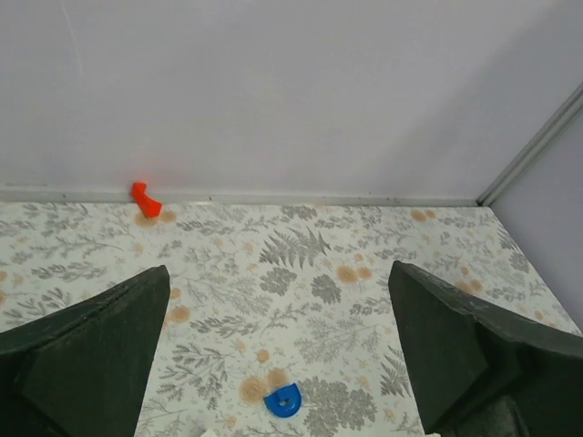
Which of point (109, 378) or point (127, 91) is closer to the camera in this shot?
point (109, 378)

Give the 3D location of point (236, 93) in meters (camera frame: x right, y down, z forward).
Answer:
(-0.091, -0.205, 0.642)

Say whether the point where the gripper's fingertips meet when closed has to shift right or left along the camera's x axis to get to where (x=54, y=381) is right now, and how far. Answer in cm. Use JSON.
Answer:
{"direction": "left", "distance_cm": 4.2}

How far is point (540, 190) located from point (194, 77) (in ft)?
2.74

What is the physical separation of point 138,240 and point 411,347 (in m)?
0.63

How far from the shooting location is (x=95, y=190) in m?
0.72

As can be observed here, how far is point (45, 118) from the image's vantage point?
59.3cm

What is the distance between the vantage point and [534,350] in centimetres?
6.7

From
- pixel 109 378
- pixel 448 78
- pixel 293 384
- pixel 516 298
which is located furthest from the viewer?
pixel 516 298

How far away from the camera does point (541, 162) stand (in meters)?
0.94

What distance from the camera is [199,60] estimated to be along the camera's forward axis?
0.58 m

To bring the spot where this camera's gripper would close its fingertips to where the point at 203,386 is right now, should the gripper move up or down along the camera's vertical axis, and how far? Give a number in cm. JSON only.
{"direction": "down", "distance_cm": 21.7}

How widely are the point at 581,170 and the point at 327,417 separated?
761 mm

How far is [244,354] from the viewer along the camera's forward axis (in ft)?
1.95

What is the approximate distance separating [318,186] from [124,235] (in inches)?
16.29

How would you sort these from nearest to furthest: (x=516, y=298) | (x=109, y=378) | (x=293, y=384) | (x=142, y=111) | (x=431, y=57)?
(x=109, y=378), (x=293, y=384), (x=142, y=111), (x=431, y=57), (x=516, y=298)

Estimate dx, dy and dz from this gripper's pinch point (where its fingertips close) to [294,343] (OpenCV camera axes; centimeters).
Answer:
(1.0, 18.2, 48.0)

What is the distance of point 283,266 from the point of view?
726 mm

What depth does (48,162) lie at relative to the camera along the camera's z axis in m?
0.65

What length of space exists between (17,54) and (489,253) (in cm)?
97.3

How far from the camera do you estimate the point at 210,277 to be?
66.8 centimetres

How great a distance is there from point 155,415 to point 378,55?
0.64 meters

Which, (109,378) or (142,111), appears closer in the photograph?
(109,378)

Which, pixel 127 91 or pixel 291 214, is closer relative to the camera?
pixel 127 91

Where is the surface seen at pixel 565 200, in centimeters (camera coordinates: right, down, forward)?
(62.1, -4.0, 89.0)

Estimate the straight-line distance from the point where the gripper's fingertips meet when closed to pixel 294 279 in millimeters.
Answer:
572

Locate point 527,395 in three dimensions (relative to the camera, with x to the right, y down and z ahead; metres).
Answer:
(0.040, 0.030, 0.067)
